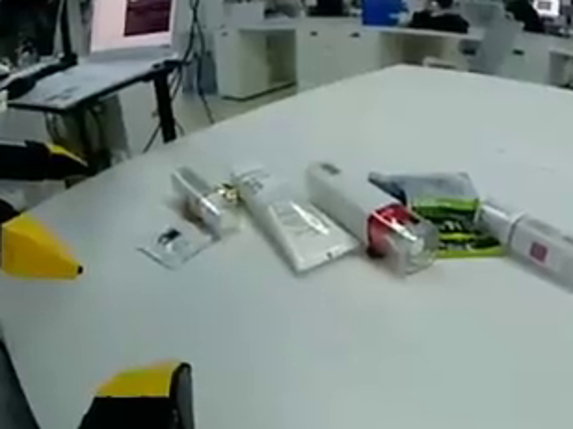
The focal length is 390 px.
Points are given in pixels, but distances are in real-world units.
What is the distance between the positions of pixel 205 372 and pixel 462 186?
0.33 metres

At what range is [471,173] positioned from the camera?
44.3cm

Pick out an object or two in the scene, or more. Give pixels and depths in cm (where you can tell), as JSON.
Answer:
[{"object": "small flat sachet", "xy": [172, 244], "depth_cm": 38.3}, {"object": "short tube", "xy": [205, 199], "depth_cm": 39.9}, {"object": "stand", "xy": [133, 78], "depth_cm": 61.0}, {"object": "longer white tube", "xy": [294, 225], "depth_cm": 35.7}, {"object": "red band", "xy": [404, 238]}, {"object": "green packet", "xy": [447, 212], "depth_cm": 36.6}]

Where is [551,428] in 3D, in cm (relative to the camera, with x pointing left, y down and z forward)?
(-13.8, 12.7, 16.2)

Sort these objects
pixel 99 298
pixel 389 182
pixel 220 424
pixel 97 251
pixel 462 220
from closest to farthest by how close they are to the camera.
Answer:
pixel 220 424, pixel 99 298, pixel 462 220, pixel 97 251, pixel 389 182

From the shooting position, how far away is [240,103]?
367.7cm

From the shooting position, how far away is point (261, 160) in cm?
54.3

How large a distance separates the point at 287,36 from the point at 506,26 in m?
2.35

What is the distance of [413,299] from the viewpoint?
0.916ft

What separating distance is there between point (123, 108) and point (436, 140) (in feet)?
6.13

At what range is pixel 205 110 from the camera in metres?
3.26

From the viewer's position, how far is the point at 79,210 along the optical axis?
0.48 metres

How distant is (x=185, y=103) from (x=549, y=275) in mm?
3958

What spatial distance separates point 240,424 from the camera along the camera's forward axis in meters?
0.21

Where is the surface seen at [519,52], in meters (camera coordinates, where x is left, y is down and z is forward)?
(-1.251, -0.915, 1.772)

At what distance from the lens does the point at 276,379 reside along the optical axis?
0.24m

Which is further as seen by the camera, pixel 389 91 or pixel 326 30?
pixel 326 30

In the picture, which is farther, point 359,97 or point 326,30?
point 326,30
